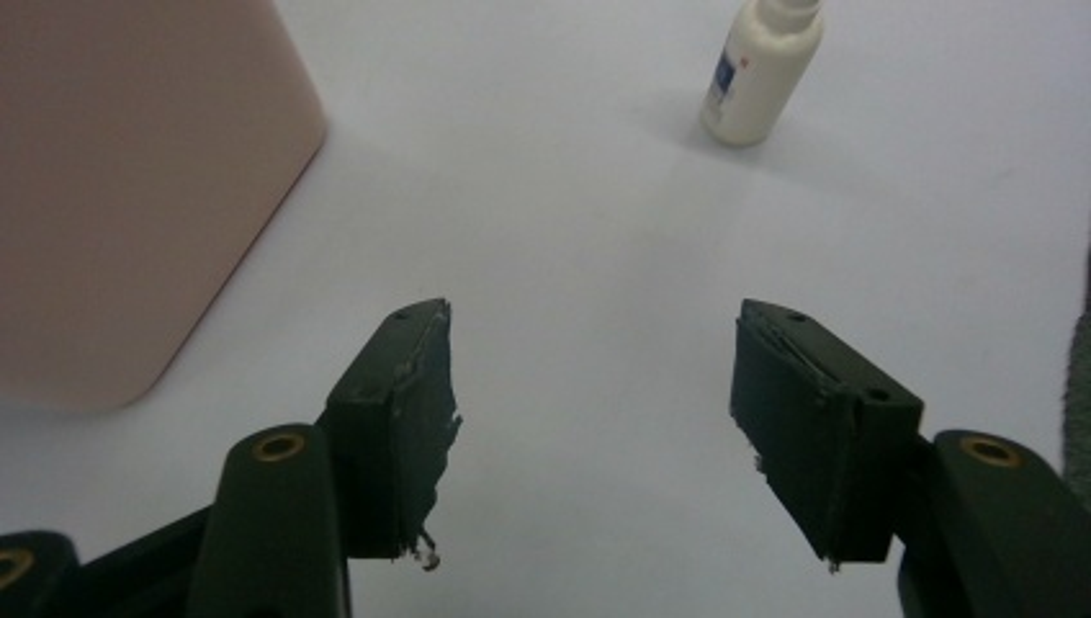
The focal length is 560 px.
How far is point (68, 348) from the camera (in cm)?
15.8
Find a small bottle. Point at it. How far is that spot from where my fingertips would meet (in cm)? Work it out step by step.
Where the fingertips would meet: pixel (588, 341), depth ~ 11.2 cm
Small bottle: pixel (775, 34), depth ~ 18.6 cm
Forward = object depth - fingertip depth = 18.6 - 11.2 = 7.4 cm
Right of the fingertips ~ 6.9 cm
Down from the fingertips ~ -9.8 cm
Total distance = sqrt(forward**2 + right**2 + down**2) = sqrt(7.4**2 + 6.9**2 + (-9.8)**2) = 14.1 cm
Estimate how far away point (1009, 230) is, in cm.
21.7
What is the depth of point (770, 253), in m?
0.214
